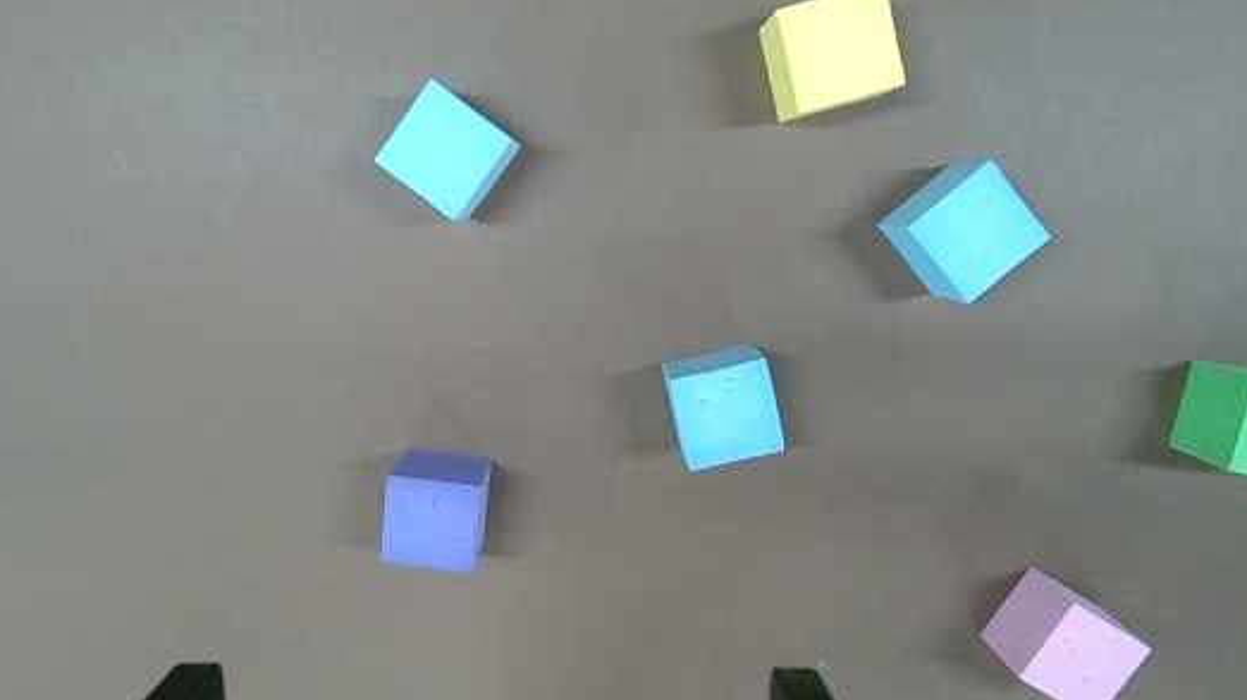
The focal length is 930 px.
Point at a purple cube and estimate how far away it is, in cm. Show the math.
Position in the image: (438, 490)
Edge pixels: (428, 568), (442, 452)
Size in pixels = sqrt((442 - 428)^2 + (568 - 452)^2) = 117 px
Actual size ≈ 7.9 cm
Depth = focal length * actual size / size in pixels = 930 * 7.9 / 117 = 62.8 cm
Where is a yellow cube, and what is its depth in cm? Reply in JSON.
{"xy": [830, 48], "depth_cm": 52.5}
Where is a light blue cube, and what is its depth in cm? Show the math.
Position in the image: (963, 230)
Edge pixels: (928, 184), (1002, 275)
Size in pixels = sqrt((1002 - 928)^2 + (275 - 184)^2) = 117 px
Actual size ≈ 7.0 cm
Depth = focal length * actual size / size in pixels = 930 * 7.0 / 117 = 55.6 cm
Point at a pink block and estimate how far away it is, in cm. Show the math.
Position in the image: (1059, 641)
Edge pixels: (1035, 684), (1092, 604)
Size in pixels = sqrt((1092 - 1035)^2 + (684 - 604)^2) = 98 px
Actual size ≈ 6.2 cm
Depth = focal length * actual size / size in pixels = 930 * 6.2 / 98 = 58.8 cm
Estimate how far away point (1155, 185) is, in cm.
58.7
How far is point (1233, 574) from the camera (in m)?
0.631
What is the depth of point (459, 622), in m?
0.666
